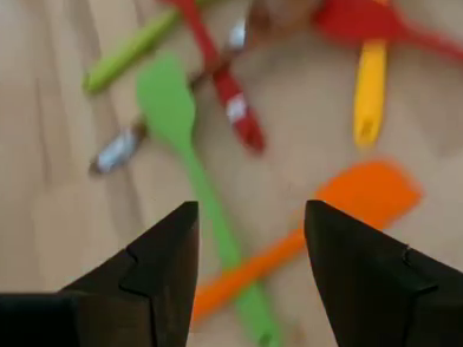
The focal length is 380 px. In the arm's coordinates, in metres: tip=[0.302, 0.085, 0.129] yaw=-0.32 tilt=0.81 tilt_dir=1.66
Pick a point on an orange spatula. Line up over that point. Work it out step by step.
Orange spatula: at (373, 191)
Where the gripper would land: (317, 257)
Offset right in the image ≈ 0.035 m
Offset up in the image ≈ 0.036 m
Image right, in the arm's axes = (cos(yaw), sin(yaw)) = (cos(-0.32), sin(-0.32)) = (0.949, -0.315)
Image up, in the arm's axes = (-sin(yaw), cos(yaw)) = (0.315, 0.949)
Move = offset right · image right + offset up · image up = 0.035 · (0.949, -0.315) + 0.036 · (0.315, 0.949) = (0.045, 0.023) m
New position = tip + move = (0.302, 0.085) + (0.045, 0.023) = (0.347, 0.108) m
Distance to move = √(0.045² + 0.023²) = 0.051 m
Lined up already (within 0.02 m)? 0.051 ≥ 0.02, so no
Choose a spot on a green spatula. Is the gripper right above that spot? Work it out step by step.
Green spatula: at (163, 96)
Where the gripper would land: (317, 257)
Offset right in the image ≈ -0.092 m
Offset up in the image ≈ 0.111 m
Image right, in the arm's axes = (cos(yaw), sin(yaw)) = (cos(-0.32), sin(-0.32)) = (0.949, -0.315)
Image up, in the arm's axes = (-sin(yaw), cos(yaw)) = (0.315, 0.949)
Move = offset right · image right + offset up · image up = -0.092 · (0.949, -0.315) + 0.111 · (0.315, 0.949) = (-0.052, 0.134) m
New position = tip + move = (0.302, 0.085) + (-0.052, 0.134) = (0.250, 0.219) m
Distance to move = √((-0.052)² + 0.134²) = 0.144 m
Lined up (within 0.02 m)? 0.144 ≥ 0.02, so no
